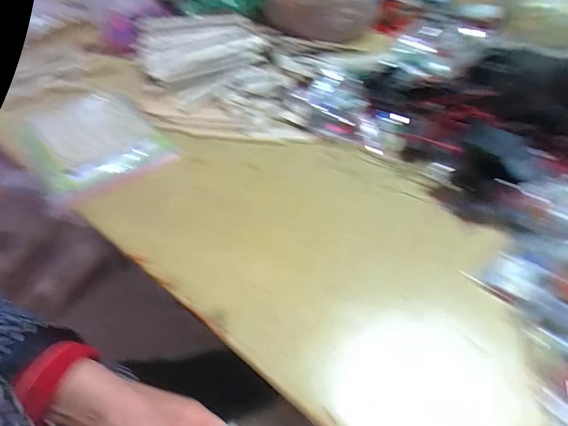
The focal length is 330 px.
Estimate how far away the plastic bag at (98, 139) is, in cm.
48.8
